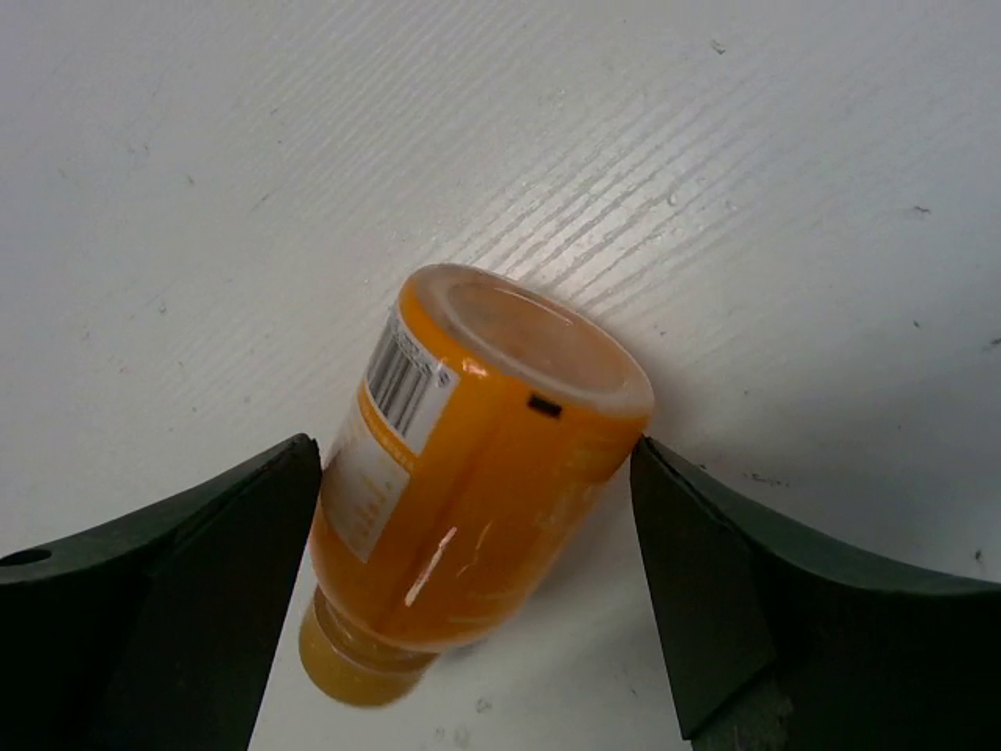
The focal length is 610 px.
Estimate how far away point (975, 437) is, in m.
0.151
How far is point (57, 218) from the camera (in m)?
0.235
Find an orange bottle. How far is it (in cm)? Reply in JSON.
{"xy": [498, 407], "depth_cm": 11.0}
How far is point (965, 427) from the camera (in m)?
0.151
